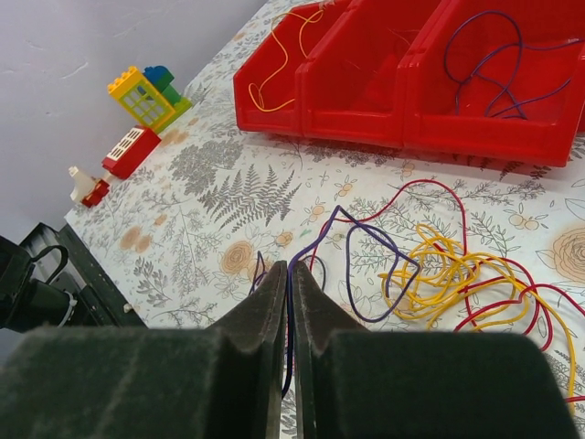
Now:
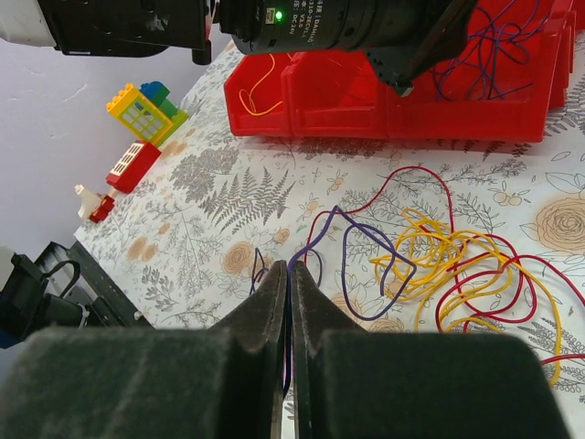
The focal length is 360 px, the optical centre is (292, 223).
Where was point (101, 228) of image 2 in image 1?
[94, 213]
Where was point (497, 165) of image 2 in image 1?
[514, 186]
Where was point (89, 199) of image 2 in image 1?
[82, 182]
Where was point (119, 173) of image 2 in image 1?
[116, 158]
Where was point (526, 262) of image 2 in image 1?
[543, 292]
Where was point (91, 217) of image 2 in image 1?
[84, 201]
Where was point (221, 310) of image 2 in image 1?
[217, 311]
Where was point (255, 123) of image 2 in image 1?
[263, 119]
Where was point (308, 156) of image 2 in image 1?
[316, 158]
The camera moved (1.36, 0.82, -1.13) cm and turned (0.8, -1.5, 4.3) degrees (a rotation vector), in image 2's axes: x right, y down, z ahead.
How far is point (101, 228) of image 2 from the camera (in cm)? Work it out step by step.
Same point in image 1: (94, 213)
Lens distortion: small
Corrected for the turn = (94, 213) rotated by (-0.8, 1.5, -4.3) degrees = (106, 232)
Disparity in x = 106 − 101 = 5 px, too small to triangulate
Estimated depth ≈ 63.0 cm
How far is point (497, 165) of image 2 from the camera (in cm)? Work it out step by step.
Same point in image 1: (514, 186)
Lens distortion: small
Corrected for the turn = (514, 186) rotated by (-0.8, 1.5, -4.3) degrees = (524, 173)
Disparity in x = 524 − 497 = 27 px
Pixels from centre = 524 − 292 = 232 px
Depth = (focal length × move right − pixels from centre × move ahead) ÷ disparity = (360 × 1.36 − 232 × (-1.13)) ÷ 27 = (489.6 − (-262.16)) ÷ 27 = 751.76 ÷ 27 = 27.8 cm
